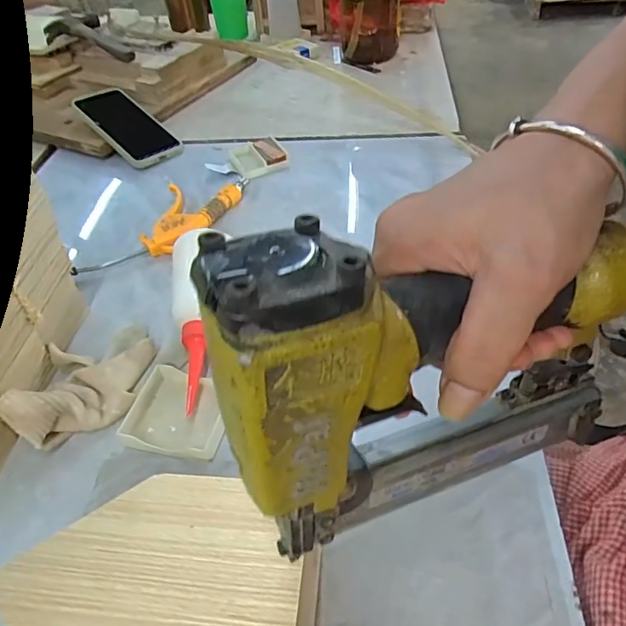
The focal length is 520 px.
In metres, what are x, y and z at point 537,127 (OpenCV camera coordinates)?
(0.079, -0.066, 0.183)

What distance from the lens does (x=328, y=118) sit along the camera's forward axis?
77.3 centimetres

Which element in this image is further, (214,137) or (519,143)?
(214,137)

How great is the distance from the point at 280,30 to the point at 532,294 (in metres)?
0.97

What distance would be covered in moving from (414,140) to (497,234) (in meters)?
0.58

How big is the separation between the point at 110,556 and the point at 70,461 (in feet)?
0.54

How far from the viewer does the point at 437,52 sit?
36.97 inches

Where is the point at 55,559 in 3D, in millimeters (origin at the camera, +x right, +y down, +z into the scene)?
(-127, 122, 256)

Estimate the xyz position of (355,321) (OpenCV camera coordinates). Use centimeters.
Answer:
(1.2, 0.3, 14.8)

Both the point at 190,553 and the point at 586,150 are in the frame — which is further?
the point at 190,553

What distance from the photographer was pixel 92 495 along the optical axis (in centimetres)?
36.5

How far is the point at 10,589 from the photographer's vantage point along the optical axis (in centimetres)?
24.7

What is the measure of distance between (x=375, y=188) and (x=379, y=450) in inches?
18.11

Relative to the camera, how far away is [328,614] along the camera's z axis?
300 mm

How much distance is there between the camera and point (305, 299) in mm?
138

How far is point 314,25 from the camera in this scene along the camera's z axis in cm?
102.3

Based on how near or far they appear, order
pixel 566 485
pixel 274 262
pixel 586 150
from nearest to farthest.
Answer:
pixel 274 262 < pixel 586 150 < pixel 566 485

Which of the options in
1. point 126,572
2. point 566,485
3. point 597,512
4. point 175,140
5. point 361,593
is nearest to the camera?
point 126,572

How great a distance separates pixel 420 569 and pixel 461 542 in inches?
1.27

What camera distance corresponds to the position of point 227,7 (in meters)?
1.02

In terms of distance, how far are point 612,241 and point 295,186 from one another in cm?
48.9

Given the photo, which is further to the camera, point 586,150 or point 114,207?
point 114,207

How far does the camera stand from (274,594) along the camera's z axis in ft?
0.78
